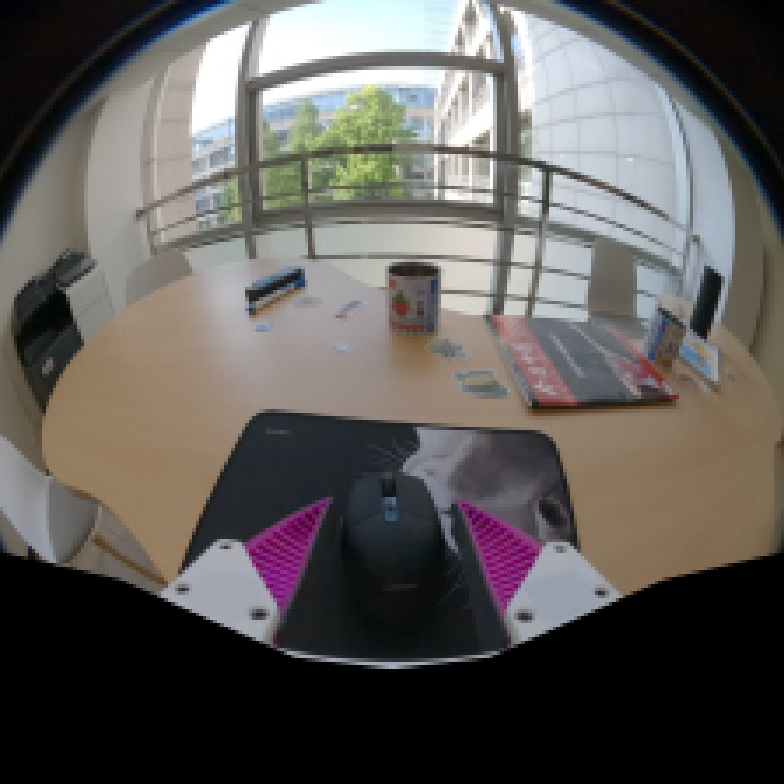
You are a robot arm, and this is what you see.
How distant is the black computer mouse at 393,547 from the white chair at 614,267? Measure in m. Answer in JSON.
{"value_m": 1.559}
